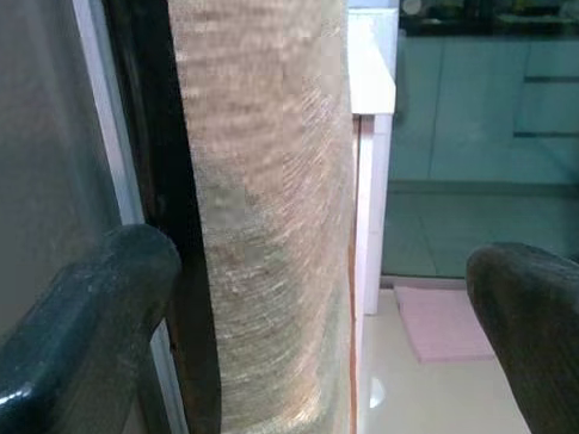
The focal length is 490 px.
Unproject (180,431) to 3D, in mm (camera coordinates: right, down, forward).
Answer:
(-24, 47, 109)

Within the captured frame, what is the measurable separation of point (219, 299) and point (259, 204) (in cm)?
2.3

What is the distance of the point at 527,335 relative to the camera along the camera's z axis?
80mm

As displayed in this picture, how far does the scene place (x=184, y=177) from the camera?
92 millimetres

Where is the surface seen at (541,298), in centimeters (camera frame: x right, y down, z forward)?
(3.9, 1.3, 7.6)

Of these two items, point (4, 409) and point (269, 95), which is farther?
point (269, 95)

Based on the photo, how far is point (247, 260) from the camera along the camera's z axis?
103 millimetres

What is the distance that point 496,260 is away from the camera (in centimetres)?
9.2

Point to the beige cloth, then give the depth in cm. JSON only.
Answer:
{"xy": [258, 197], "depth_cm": 10.1}

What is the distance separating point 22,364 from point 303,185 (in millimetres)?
65

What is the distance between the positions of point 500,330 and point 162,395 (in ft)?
0.224

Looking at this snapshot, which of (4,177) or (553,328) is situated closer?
(553,328)

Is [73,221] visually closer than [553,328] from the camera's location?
No

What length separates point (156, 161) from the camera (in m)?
0.089

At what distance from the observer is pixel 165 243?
3.49 inches

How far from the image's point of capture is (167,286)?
0.293 feet

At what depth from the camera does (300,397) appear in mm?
130
